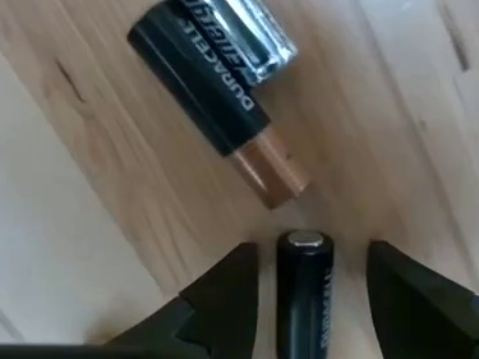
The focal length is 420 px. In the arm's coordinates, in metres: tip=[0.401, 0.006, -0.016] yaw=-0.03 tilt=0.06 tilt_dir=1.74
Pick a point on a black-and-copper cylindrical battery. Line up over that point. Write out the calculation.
Black-and-copper cylindrical battery: at (303, 317)
Where the gripper would land: (312, 263)
Offset right in the image ≈ -0.003 m
Offset up in the image ≈ -0.004 m
Image right, in the arm's axes = (cos(yaw), sin(yaw)) = (cos(-0.03), sin(-0.03)) = (1.000, -0.030)
Image up, in the arm's axes = (-sin(yaw), cos(yaw)) = (0.030, 1.000)
Move = offset right × image right + offset up × image up = -0.003 × (1.000, -0.030) + (-0.004) × (0.030, 1.000) = (-0.003, -0.004) m
Goal = tip + move = (0.401, 0.006) + (-0.003, -0.004) = (0.398, 0.002) m
Length of the move = √((-0.003)² + (-0.004)²) = 0.005 m
Lined up to begin with (within 0.02 m)? 0.005 < 0.02, so yes
